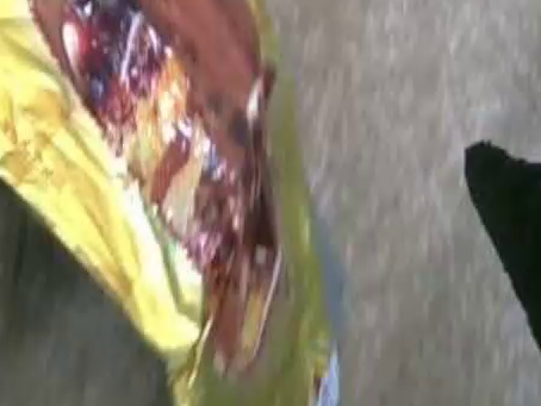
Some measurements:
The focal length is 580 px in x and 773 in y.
From the camera, how far is the wrapper at (138, 63)? Roughly is fine. -> 12 centimetres
From the camera, how far is the surface at (257, 294)? Roughly is fine. -> 13 centimetres
From the camera, how far is the surface at (291, 364)? Roughly is fine. -> 15 centimetres
From the camera, how far is the surface at (427, 236)? Roughly is fine. -> 21 centimetres
From the camera, how far is the surface at (173, 236)? Roughly is fine. -> 11 centimetres
